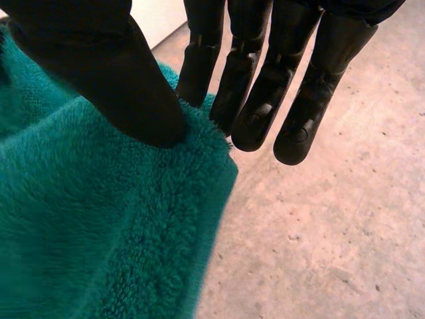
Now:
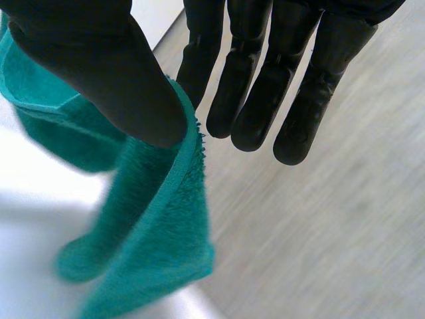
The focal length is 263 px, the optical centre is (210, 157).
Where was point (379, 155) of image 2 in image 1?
[272, 258]
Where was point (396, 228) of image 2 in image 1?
out of view
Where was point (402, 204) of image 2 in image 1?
[288, 308]
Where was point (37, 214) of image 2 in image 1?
out of view
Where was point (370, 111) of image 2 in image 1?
[267, 215]
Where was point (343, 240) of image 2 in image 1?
out of view
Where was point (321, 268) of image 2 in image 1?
out of view
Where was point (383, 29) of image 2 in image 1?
hidden
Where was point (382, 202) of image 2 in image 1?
[273, 305]
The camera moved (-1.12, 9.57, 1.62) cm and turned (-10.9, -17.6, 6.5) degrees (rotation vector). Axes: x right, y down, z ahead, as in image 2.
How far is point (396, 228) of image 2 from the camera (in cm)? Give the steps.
Same point in image 1: out of view, so can't triangulate
Estimated depth ~ 48.9 cm
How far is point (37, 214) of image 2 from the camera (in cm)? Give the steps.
Same point in image 1: out of view, so can't triangulate
Estimated depth ~ 53.2 cm
